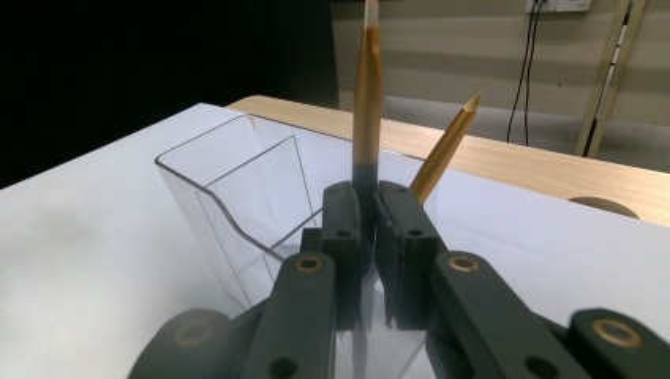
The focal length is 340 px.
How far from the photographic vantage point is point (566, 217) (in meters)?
0.231

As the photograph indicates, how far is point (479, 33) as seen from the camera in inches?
47.73

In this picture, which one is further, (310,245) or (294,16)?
(294,16)

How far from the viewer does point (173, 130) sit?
1.569 feet

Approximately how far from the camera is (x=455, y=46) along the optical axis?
50.61 inches

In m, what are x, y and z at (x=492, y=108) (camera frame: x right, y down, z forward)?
(0.609, -0.311, 1.322)

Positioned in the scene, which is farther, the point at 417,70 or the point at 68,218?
the point at 417,70

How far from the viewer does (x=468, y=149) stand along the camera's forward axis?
0.360 m

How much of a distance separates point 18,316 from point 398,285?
287 mm

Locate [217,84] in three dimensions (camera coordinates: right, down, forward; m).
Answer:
(-0.397, -0.352, 1.159)

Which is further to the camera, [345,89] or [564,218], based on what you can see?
[345,89]

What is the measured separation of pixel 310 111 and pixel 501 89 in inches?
40.63

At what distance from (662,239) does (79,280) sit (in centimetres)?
39.3

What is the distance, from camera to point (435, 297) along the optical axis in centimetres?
7.1

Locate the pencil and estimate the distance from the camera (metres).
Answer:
[365, 101], 0.093 metres

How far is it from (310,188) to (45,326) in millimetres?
199

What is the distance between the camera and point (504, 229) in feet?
0.758

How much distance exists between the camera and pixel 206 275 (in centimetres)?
24.0
